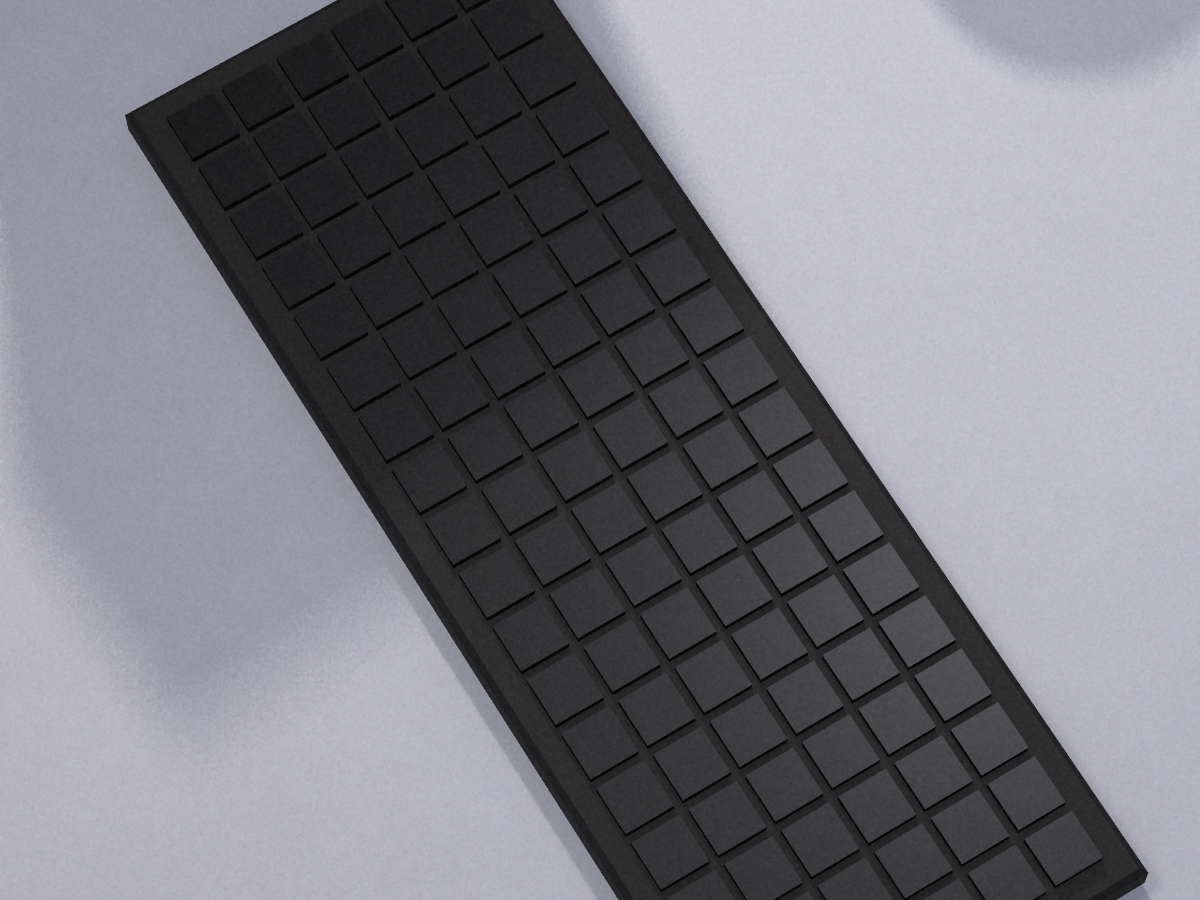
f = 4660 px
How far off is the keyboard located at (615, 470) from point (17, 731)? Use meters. About 0.19 m.
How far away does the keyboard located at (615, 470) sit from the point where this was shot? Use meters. About 1.36 m.
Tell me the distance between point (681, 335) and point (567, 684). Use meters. About 0.11 m.
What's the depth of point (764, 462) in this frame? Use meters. About 1.36 m.
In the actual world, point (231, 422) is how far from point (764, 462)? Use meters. About 0.16 m.
